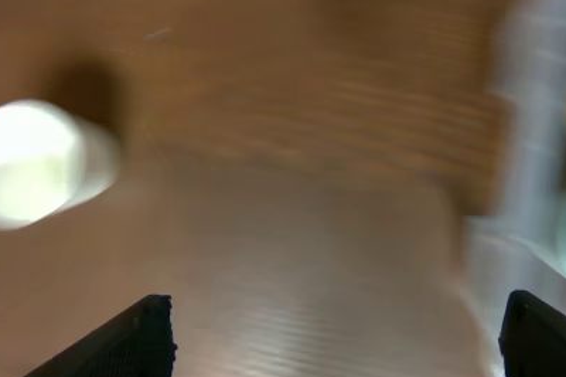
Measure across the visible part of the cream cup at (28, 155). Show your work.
Physical size: about 7.7 cm
Endpoints: (7, 104), (52, 213)
Size in pixels = sqrt((52 - 7)^2 + (213 - 104)^2) = 118 px
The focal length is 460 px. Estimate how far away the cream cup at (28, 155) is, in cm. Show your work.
Depth = focal length * physical size / size in pixels = 460 * 7.7 / 118 = 30.0 cm
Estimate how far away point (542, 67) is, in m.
0.383
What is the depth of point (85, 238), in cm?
38.2
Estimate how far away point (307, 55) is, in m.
0.386
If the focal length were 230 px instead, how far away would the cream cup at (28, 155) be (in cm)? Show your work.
Depth = focal length * physical size / size in pixels = 230 * 7.7 / 118 = 15.0 cm
